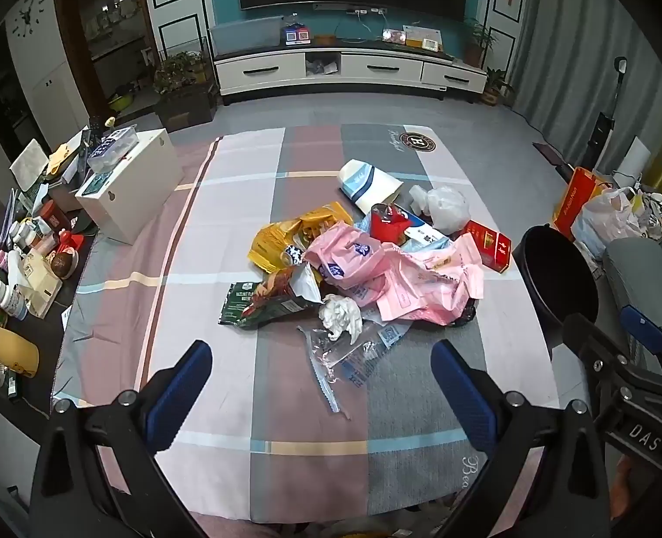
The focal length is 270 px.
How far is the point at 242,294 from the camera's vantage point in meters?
0.320

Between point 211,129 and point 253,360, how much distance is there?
5.266 feet

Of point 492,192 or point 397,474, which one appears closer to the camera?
point 397,474

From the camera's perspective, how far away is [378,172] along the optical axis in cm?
39.7

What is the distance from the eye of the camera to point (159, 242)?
36.6 centimetres

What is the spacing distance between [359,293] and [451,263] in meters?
0.106

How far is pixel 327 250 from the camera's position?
0.240 m

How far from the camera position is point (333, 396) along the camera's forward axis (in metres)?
0.262

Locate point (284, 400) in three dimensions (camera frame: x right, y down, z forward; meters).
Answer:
(-0.048, 0.140, 0.259)

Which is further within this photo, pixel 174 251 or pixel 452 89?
pixel 452 89

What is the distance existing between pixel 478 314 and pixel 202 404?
358mm

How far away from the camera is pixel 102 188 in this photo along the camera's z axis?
10.89 inches

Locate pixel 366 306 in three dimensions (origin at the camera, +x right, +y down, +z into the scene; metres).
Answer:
(0.037, 0.039, 0.281)

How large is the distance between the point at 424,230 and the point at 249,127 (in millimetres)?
1404

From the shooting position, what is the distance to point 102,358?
25.8 cm

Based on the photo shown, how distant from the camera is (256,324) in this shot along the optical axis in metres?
0.304

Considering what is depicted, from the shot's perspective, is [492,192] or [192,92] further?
[192,92]

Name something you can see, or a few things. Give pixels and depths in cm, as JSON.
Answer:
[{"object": "checked cloth", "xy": [244, 196], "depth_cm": 41.9}]
